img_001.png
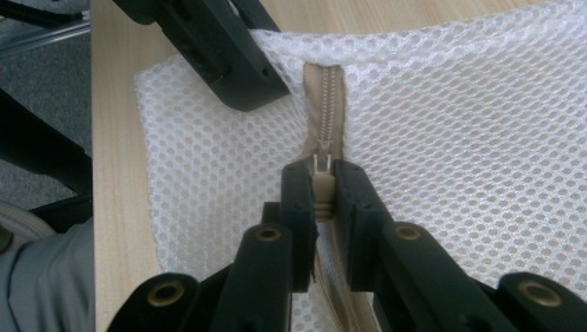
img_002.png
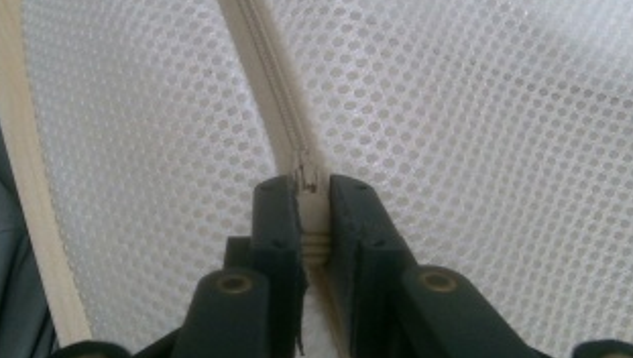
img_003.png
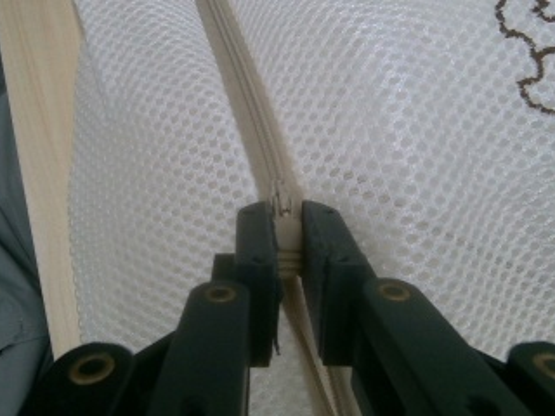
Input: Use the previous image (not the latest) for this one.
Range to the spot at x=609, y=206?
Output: 5.8 in
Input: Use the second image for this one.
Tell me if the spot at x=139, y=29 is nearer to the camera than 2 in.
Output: no
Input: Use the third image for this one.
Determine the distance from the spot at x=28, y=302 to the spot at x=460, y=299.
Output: 8.5 in
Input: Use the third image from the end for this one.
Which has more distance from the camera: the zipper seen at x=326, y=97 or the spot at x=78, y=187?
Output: the spot at x=78, y=187
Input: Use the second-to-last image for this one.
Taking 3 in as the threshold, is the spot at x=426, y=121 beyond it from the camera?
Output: yes
